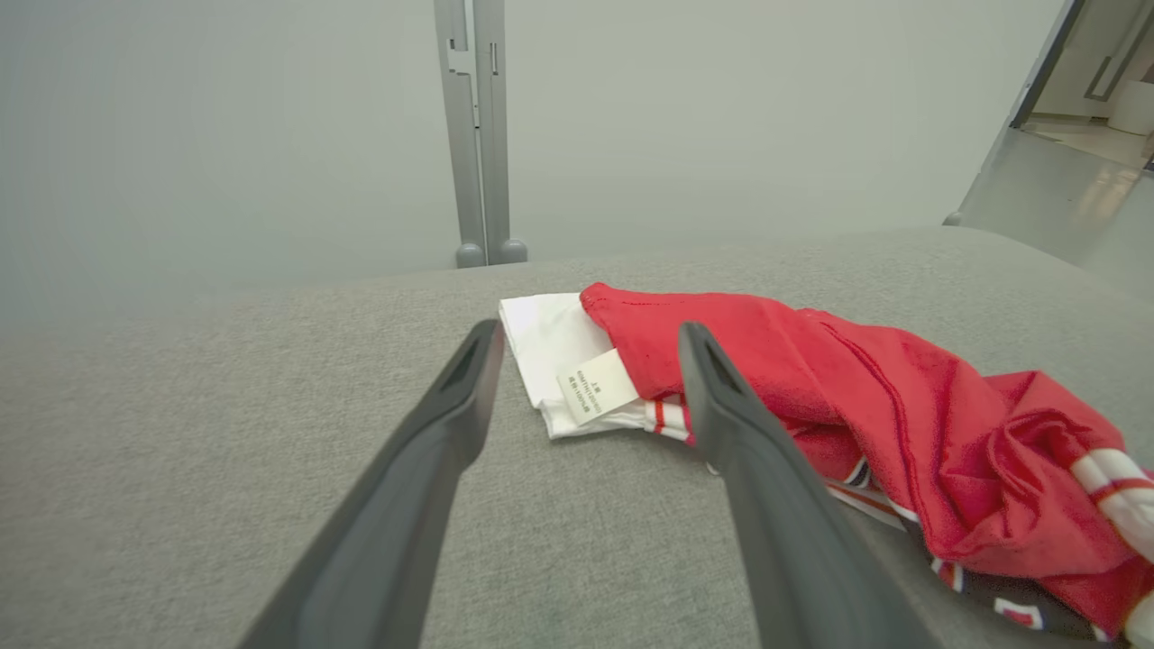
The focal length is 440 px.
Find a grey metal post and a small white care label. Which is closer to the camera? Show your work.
Grey metal post: pixel (479, 136), depth ≈ 57.3 cm
Small white care label: pixel (597, 388), depth ≈ 20.3 cm
Comparison: 20.3 < 57.3
Answer: small white care label
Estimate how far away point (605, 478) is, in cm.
19.6
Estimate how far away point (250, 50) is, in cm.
45.5
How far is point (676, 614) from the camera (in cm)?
15.4
